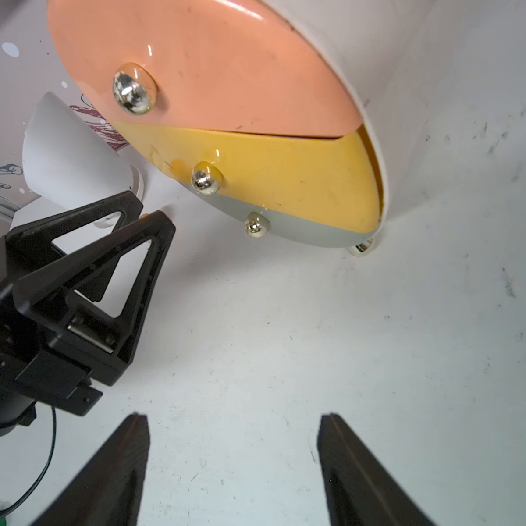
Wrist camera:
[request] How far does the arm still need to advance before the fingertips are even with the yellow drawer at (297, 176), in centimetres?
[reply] 10.2 cm
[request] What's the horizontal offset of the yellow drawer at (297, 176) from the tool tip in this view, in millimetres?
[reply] right 35 mm
